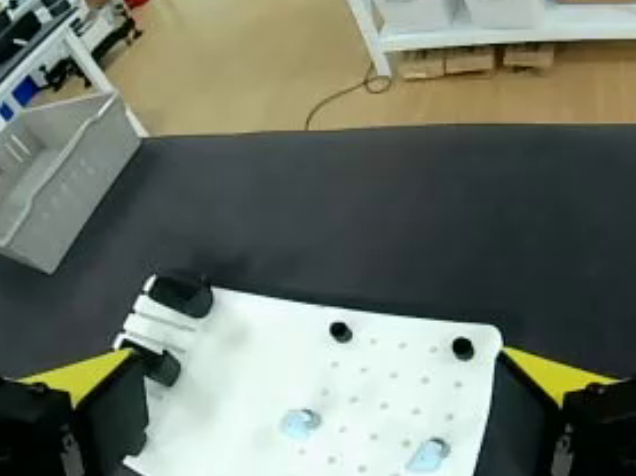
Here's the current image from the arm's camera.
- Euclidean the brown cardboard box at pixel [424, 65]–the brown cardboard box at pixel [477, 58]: 8.4 in.
